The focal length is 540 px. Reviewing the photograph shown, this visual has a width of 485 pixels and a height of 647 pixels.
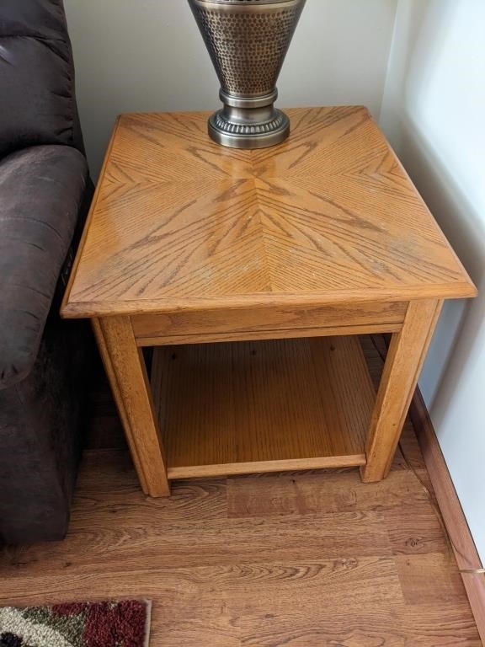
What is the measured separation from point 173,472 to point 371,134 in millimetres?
756

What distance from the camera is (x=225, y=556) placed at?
0.99 meters

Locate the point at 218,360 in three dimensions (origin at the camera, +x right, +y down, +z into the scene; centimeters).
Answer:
(-6, 9, 125)

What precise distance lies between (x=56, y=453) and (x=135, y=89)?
2.77ft

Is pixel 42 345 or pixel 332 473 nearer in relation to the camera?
pixel 42 345

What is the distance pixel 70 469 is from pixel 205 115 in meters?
0.74

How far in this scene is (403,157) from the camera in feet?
3.86

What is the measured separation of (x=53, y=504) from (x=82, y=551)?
0.16 m

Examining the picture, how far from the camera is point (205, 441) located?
3.54ft

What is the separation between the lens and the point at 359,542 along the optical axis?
1001 millimetres

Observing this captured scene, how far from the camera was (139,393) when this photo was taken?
87 centimetres

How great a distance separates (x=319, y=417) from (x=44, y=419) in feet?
1.82

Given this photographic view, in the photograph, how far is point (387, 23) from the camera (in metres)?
1.17

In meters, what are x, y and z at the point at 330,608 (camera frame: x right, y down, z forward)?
(0.15, 0.49, 0.92)

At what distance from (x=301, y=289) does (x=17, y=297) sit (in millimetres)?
366

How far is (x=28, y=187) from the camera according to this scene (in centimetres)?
86

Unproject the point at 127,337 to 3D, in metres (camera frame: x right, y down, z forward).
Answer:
(-0.17, 0.02, 0.78)

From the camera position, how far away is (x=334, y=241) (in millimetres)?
797

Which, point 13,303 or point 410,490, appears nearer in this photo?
point 13,303

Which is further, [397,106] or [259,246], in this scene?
[397,106]

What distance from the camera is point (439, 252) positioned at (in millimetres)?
775

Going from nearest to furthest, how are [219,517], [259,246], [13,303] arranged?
[13,303]
[259,246]
[219,517]

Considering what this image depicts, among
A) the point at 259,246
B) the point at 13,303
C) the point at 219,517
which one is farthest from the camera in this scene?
the point at 219,517
